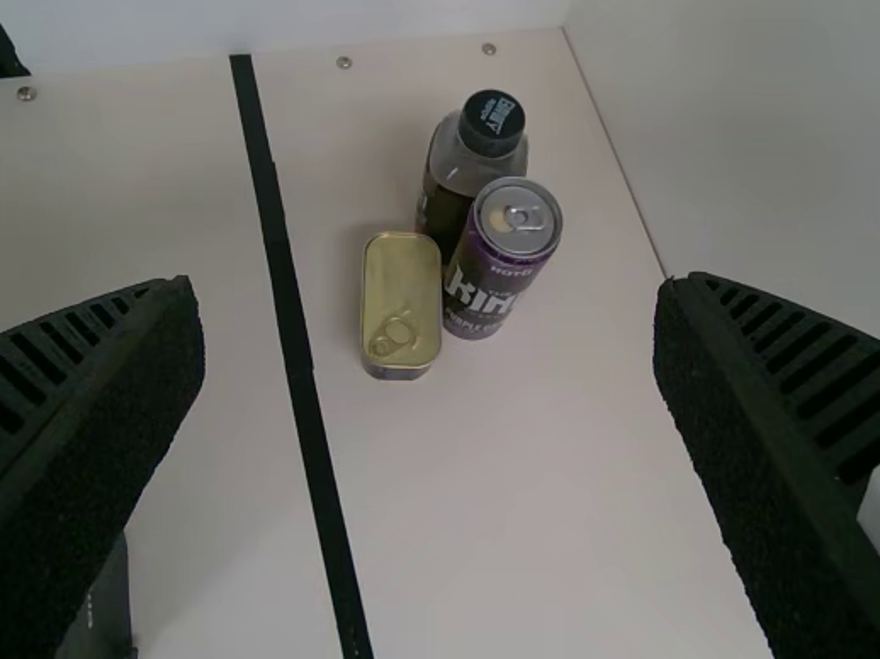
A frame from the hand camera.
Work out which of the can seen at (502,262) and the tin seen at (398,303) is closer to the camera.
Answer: can
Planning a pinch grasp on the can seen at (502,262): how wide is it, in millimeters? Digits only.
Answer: 51
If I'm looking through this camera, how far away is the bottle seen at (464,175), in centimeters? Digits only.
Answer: 43.0
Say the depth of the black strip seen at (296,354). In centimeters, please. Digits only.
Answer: 48.8
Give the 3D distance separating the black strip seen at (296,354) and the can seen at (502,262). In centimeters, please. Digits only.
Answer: 18.7
